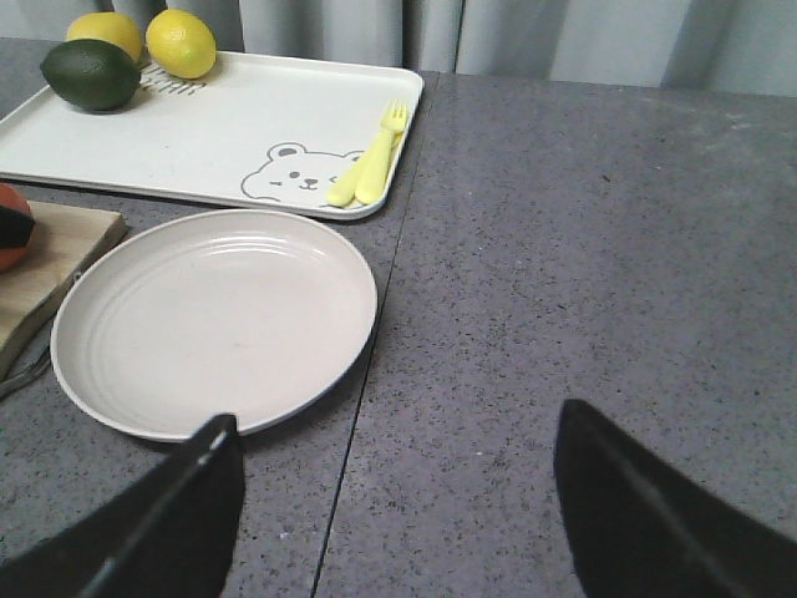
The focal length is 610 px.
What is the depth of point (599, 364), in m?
0.391
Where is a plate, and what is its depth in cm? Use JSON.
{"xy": [212, 324], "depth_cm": 41.2}
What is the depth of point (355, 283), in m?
0.418
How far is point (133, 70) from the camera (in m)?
0.606
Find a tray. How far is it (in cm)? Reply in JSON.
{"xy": [187, 138], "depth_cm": 58.2}
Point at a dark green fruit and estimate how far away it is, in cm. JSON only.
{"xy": [90, 72], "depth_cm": 57.5}
